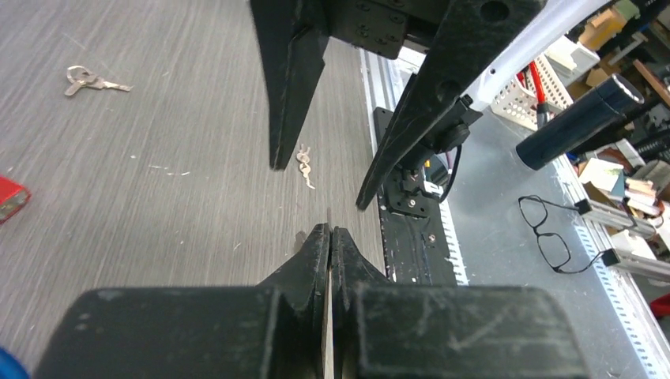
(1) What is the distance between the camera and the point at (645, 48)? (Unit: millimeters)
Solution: 3800 mm
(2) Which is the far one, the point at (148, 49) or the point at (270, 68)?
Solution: the point at (148, 49)
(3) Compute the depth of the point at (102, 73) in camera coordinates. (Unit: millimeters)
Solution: 375 mm
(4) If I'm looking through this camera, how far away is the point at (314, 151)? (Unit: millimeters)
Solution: 462 mm
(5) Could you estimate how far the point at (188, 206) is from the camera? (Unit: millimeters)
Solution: 339 mm
